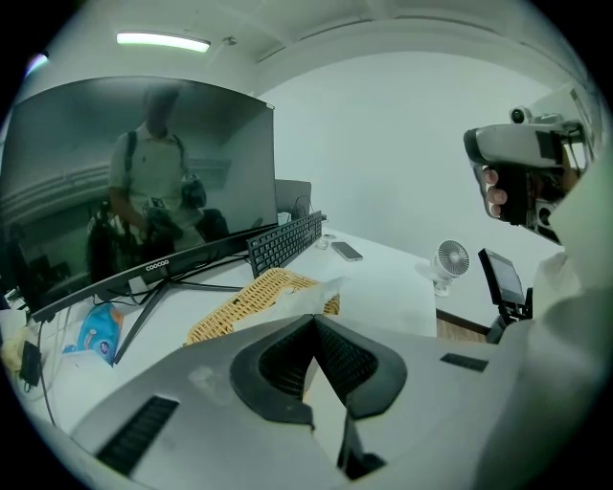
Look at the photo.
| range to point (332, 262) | 48.4 centimetres |
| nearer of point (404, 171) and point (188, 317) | point (188, 317) |
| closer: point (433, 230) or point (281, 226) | point (281, 226) |
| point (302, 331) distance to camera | 8.9 centimetres |
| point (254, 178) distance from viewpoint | 32.3 centimetres |
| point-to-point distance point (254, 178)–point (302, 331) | 34.7 centimetres |
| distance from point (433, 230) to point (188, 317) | 89.0 centimetres |
